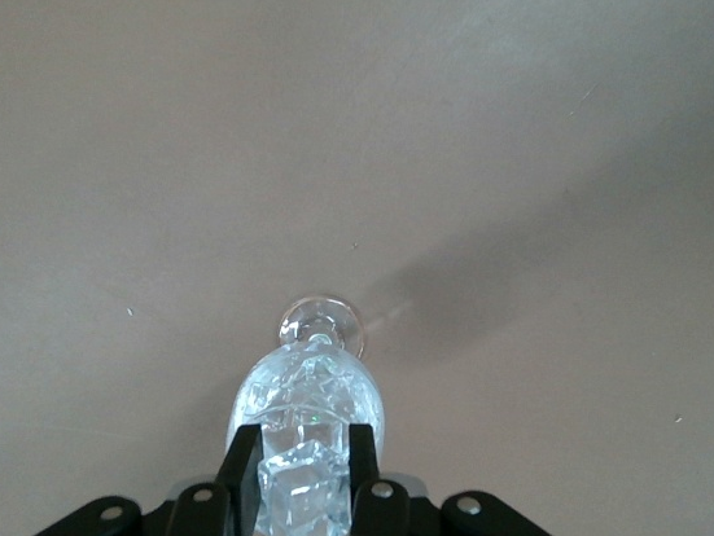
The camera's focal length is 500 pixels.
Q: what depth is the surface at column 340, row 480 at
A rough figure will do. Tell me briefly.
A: The surface at column 340, row 480 sits 0.15 meters from the camera.
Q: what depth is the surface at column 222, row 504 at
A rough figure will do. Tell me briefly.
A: The surface at column 222, row 504 sits 0.11 meters from the camera.
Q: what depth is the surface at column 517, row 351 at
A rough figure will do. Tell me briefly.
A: The surface at column 517, row 351 sits 0.40 meters from the camera.
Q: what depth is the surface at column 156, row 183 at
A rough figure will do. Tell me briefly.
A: The surface at column 156, row 183 sits 0.38 meters from the camera.
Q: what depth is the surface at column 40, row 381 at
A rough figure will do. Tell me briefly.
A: The surface at column 40, row 381 sits 0.40 meters from the camera.
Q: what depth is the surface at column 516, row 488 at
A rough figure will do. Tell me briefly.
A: The surface at column 516, row 488 sits 0.42 meters from the camera.
